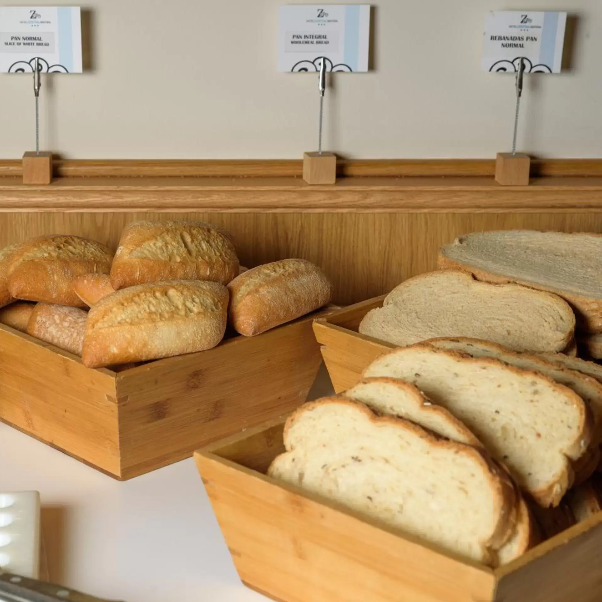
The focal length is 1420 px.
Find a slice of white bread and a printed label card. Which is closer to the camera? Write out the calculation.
Slice of white bread: at (398, 476), depth ≈ 89.1 cm
Printed label card: at (35, 38), depth ≈ 136.4 cm
Compare the depths: 89.1 < 136.4
Answer: slice of white bread
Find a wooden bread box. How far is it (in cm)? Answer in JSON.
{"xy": [141, 394], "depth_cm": 108.8}
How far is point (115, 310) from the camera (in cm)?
109.9
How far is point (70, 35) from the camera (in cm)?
136.1
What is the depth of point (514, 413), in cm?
93.5
